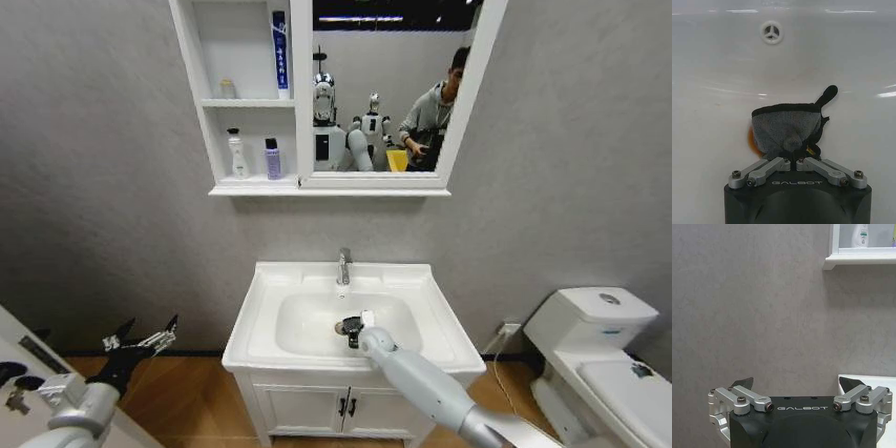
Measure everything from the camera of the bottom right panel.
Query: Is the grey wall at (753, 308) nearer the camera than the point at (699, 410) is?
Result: yes
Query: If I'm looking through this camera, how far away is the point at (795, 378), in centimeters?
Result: Approximately 69.5 centimeters.
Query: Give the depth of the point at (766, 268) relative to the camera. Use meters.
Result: 0.637 meters from the camera.
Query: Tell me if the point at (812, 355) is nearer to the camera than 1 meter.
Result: yes
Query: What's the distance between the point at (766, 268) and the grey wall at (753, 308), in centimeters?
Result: The distance is about 14.4 centimeters.
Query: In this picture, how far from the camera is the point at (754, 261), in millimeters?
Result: I'd estimate 635 millimeters.
